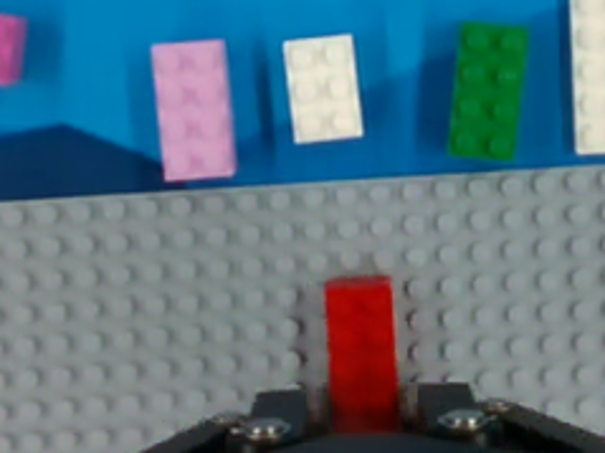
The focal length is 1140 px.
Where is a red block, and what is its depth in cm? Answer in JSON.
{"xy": [363, 388], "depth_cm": 26.0}
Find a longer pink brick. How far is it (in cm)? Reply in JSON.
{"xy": [191, 64], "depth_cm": 26.6}
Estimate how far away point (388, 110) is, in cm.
27.7
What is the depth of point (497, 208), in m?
0.279
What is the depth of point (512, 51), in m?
0.265
